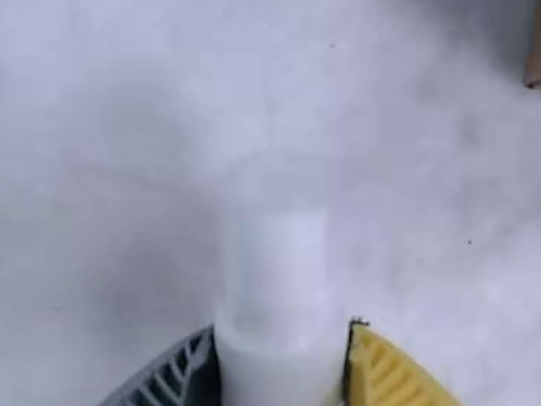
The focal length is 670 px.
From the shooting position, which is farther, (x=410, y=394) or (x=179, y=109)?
(x=179, y=109)

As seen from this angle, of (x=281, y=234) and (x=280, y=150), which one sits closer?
(x=281, y=234)

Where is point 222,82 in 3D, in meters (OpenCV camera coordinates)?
(-0.010, -0.025, 0.142)

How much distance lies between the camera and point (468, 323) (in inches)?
5.67

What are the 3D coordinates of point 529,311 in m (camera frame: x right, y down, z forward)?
(0.057, 0.024, 0.144)

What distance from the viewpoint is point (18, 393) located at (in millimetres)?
142

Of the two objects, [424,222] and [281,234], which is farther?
[424,222]

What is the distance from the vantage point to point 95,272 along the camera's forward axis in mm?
142

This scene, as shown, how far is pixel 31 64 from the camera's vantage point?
0.463 ft

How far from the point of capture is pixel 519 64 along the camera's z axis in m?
0.143

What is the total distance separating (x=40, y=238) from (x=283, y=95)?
0.192 feet

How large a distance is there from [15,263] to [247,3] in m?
0.072

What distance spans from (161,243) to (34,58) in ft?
0.148

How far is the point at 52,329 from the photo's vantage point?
14.2 centimetres

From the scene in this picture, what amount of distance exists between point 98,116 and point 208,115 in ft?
0.074

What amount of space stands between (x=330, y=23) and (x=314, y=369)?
7.2 centimetres

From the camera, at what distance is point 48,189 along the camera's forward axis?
0.464 ft

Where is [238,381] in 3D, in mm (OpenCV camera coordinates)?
(-6, 31, 115)

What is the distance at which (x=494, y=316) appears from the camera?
14.4 centimetres

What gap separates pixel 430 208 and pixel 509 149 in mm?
21

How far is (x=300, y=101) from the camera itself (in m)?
0.143
